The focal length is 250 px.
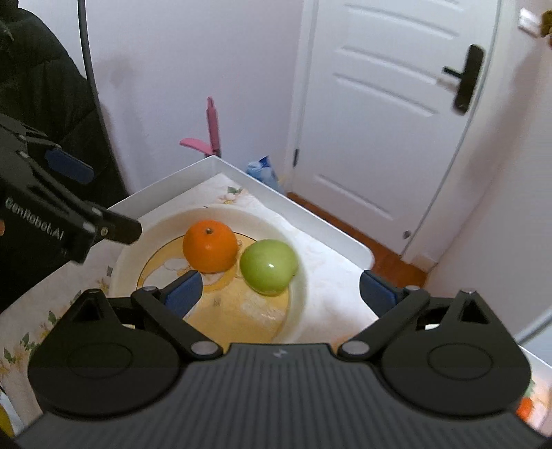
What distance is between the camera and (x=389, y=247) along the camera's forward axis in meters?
1.308

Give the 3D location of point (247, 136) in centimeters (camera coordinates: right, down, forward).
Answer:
(-14.3, -34.1, 112.8)

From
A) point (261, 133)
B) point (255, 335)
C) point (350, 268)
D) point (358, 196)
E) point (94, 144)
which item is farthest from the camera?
point (358, 196)

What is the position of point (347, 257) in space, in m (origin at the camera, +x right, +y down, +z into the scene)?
(0.081, 0.053, 0.292)

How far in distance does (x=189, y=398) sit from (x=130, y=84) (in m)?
0.789

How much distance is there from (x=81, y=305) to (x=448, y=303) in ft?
0.425

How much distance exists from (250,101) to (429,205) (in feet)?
3.017

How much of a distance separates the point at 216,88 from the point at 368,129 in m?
0.671

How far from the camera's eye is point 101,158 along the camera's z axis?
0.522 meters

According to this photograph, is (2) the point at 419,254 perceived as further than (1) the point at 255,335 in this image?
Yes

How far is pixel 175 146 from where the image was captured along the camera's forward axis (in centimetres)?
83.8

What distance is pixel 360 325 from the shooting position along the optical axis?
23.8cm

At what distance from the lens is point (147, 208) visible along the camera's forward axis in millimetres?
314

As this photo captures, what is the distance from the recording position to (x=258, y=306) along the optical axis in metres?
0.243

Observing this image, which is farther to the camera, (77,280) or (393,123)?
(393,123)

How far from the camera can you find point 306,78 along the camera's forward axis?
1119 mm

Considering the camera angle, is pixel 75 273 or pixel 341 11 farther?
pixel 341 11

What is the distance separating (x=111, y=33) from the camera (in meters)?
0.442

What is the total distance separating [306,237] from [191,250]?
141 mm

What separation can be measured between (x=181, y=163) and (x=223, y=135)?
0.214 m

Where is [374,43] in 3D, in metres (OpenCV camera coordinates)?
(0.390, -0.686, 0.830)

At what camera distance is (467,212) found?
0.916 m

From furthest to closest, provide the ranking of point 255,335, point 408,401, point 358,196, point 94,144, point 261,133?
1. point 358,196
2. point 261,133
3. point 94,144
4. point 255,335
5. point 408,401
